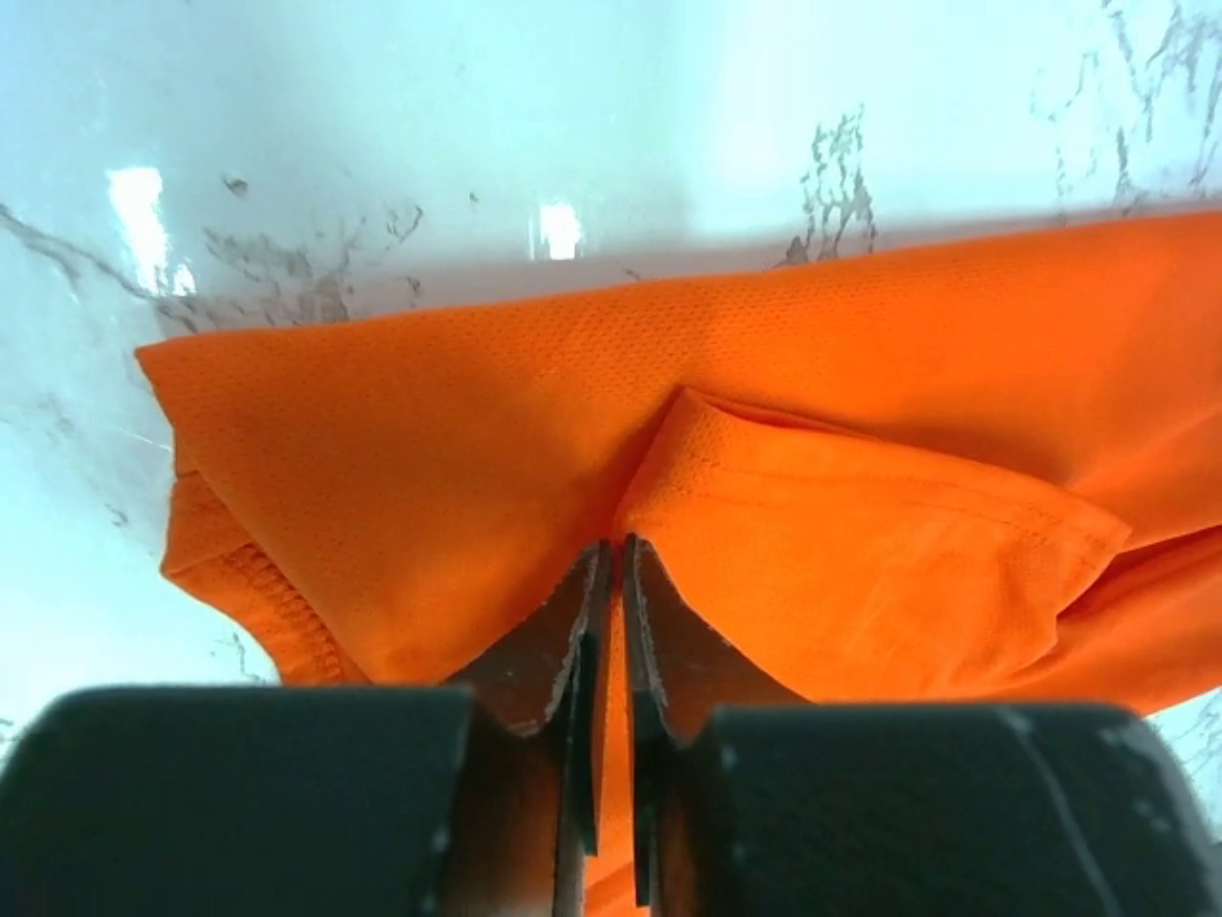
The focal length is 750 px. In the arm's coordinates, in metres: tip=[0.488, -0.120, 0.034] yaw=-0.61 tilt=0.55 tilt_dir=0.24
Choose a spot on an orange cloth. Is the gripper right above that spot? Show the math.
Orange cloth: pixel (923, 472)
Going straight down, the gripper lands at: (598, 533)
Offset right in the image ≈ 0.080 m
Offset up in the image ≈ 0.001 m
Image right, in the arm's axes = (cos(yaw), sin(yaw)) = (cos(-0.61), sin(-0.61)) = (0.820, -0.573)
Image up, in the arm's axes = (-sin(yaw), cos(yaw)) = (0.573, 0.820)
Move = offset right · image right + offset up · image up = 0.080 · (0.820, -0.573) + 0.001 · (0.573, 0.820) = (0.066, -0.045) m
Goal = tip + move = (0.488, -0.120) + (0.066, -0.045) = (0.554, -0.165) m
Length of the move = √(0.066² + (-0.045)²) = 0.080 m
Lined up (within 0.02 m)? 0.080 ≥ 0.02, so no
